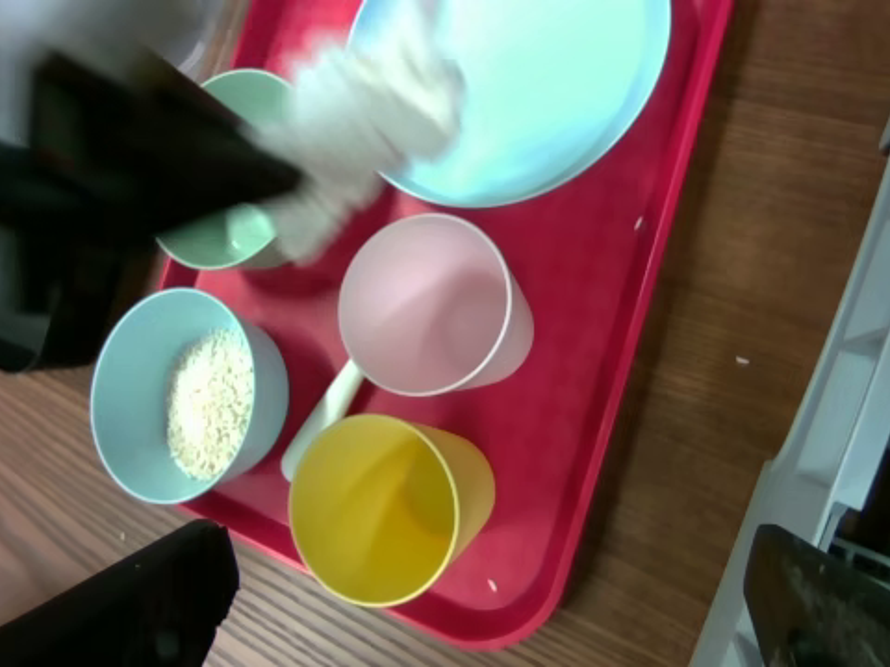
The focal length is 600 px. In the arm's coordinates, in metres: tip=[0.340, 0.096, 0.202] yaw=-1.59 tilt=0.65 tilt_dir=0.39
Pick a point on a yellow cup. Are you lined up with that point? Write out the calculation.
Yellow cup: pixel (392, 490)
Where the gripper would land if lowered vertically: (610, 469)
Gap right in the picture ~ -0.110 m
Gap up in the picture ~ -0.012 m
Picture right, in the arm's axes = (cos(yaw), sin(yaw)) = (cos(-1.59), sin(-1.59)) = (-0.019, -1.000)
Picture up, in the arm's axes = (-sin(yaw), cos(yaw)) = (1.000, -0.019)
Move = gap right * picture right + gap up * picture up = -0.110 * (-0.019, -1.000) + (-0.012) * (1.000, -0.019) = (-0.010, 0.110) m
Target = tip + move = (0.340, 0.096) + (-0.010, 0.110) = (0.330, 0.206) m
Length of the move = sqrt((-0.010)**2 + 0.110**2) = 0.110 m
Lined up (within 0.02 m)? 0.110 >= 0.02, so no
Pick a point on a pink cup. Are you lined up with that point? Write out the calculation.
Pink cup: pixel (434, 312)
Where the gripper would land if lowered vertically: (610, 469)
Gap right in the picture ~ -0.064 m
Gap up in the picture ~ 0.069 m
Picture right, in the arm's axes = (cos(yaw), sin(yaw)) = (cos(-1.59), sin(-1.59)) = (-0.019, -1.000)
Picture up, in the arm's axes = (-sin(yaw), cos(yaw)) = (1.000, -0.019)
Move = gap right * picture right + gap up * picture up = -0.064 * (-0.019, -1.000) + 0.069 * (1.000, -0.019) = (0.070, 0.063) m
Target = tip + move = (0.340, 0.096) + (0.070, 0.063) = (0.410, 0.159) m
Length of the move = sqrt(0.070**2 + 0.063**2) = 0.094 m
Lined up (within 0.02 m)? 0.094 >= 0.02, so no
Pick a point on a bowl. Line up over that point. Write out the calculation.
Bowl: pixel (175, 317)
Where the gripper would land if lowered vertically: (610, 469)
Gap right in the picture ~ -0.251 m
Gap up in the picture ~ 0.083 m
Picture right, in the arm's axes = (cos(yaw), sin(yaw)) = (cos(-1.59), sin(-1.59)) = (-0.019, -1.000)
Picture up, in the arm's axes = (-sin(yaw), cos(yaw)) = (1.000, -0.019)
Move = gap right * picture right + gap up * picture up = -0.251 * (-0.019, -1.000) + 0.083 * (1.000, -0.019) = (0.088, 0.249) m
Target = tip + move = (0.340, 0.096) + (0.088, 0.249) = (0.428, 0.345) m
Length of the move = sqrt(0.088**2 + 0.249**2) = 0.264 m
Lined up before the move (within 0.02 m)? 0.264 >= 0.02, so no
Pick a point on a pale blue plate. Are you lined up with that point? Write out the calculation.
Pale blue plate: pixel (560, 58)
Where the gripper would land if lowered vertically: (610, 469)
Gap right in the picture ~ -0.020 m
Gap up in the picture ~ 0.222 m
Picture right, in the arm's axes = (cos(yaw), sin(yaw)) = (cos(-1.59), sin(-1.59)) = (-0.019, -1.000)
Picture up, in the arm's axes = (-sin(yaw), cos(yaw)) = (1.000, -0.019)
Move = gap right * picture right + gap up * picture up = -0.020 * (-0.019, -1.000) + 0.222 * (1.000, -0.019) = (0.222, 0.016) m
Target = tip + move = (0.340, 0.096) + (0.222, 0.016) = (0.562, 0.112) m
Length of the move = sqrt(0.222**2 + 0.016**2) = 0.223 m
Lined up (within 0.02 m)? 0.223 >= 0.02, so no
